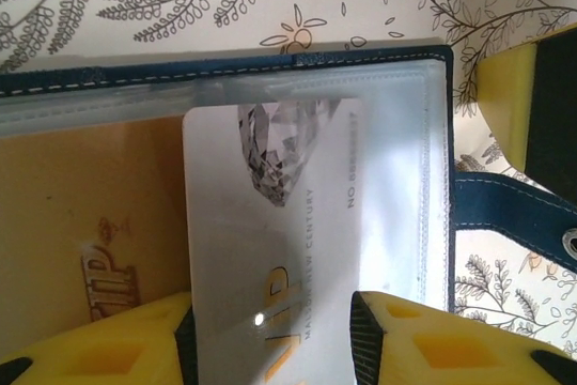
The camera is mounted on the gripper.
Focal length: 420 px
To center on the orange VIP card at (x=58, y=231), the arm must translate left.
